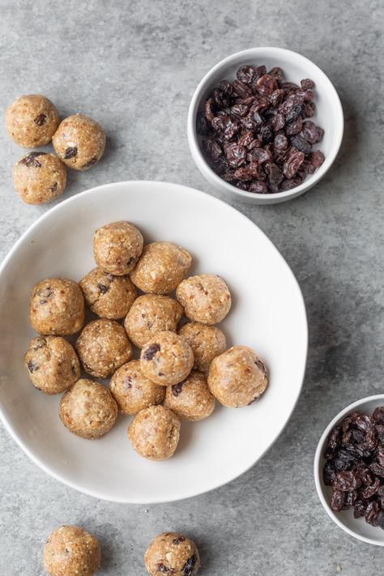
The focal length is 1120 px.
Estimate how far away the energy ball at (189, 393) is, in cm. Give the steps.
Edge pixels: (165, 405), (206, 378)
Actual size ≈ 3.2 cm
Size in the image = √((206 − 165)² + (405 − 378)²) = 49 px
Distance = focal length × actual size ÷ size in the image = 1120 × 3.2 ÷ 49 = 73.1 cm
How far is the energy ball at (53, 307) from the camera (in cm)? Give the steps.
Edge pixels: (56, 278), (56, 336)
Actual size ≈ 3.8 cm
Size in the image = 336 − 278 = 58 px
Distance = focal length × actual size ÷ size in the image = 1120 × 3.8 ÷ 58 = 73.4 cm
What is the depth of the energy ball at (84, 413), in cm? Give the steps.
Edge pixels: (88, 379), (88, 439)
Actual size ≈ 4.0 cm
Size in the image = 439 − 379 = 60 px
Distance = focal length × actual size ÷ size in the image = 1120 × 4.0 ÷ 60 = 74.7 cm
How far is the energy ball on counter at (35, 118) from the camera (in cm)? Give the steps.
Edge pixels: (33, 94), (32, 149)
Actual size ≈ 3.8 cm
Size in the image = √((33 − 32)² + (149 − 94)²) = 55 px
Distance = focal length × actual size ÷ size in the image = 1120 × 3.8 ÷ 55 = 77.4 cm
